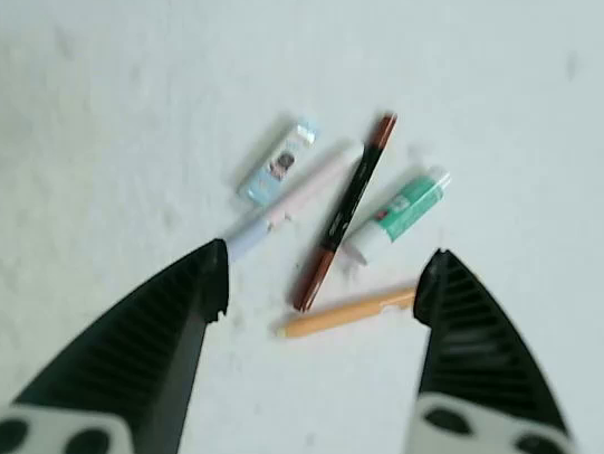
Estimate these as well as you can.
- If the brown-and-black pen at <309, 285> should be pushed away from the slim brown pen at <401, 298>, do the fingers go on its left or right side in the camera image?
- right
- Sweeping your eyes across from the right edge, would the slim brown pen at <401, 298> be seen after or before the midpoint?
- before
